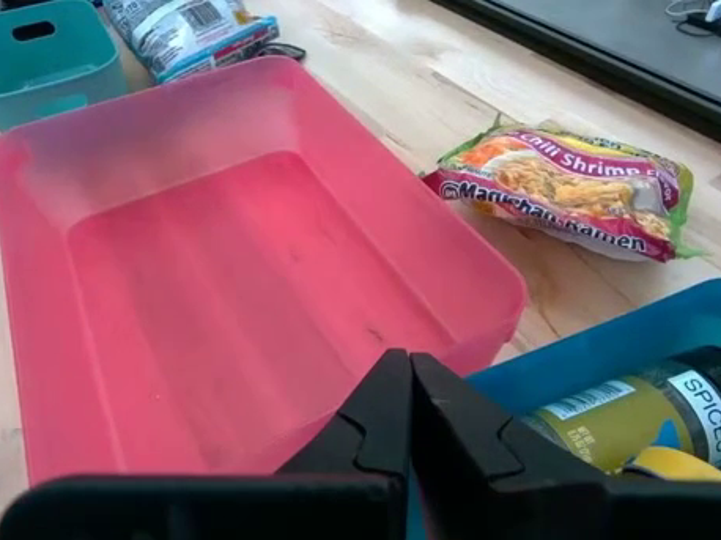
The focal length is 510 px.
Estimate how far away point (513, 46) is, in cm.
48.2
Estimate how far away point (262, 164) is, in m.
0.374
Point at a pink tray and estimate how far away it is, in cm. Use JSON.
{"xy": [233, 252], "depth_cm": 31.7}
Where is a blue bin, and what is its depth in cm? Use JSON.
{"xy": [41, 48], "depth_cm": 44.9}
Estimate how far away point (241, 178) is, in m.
0.364
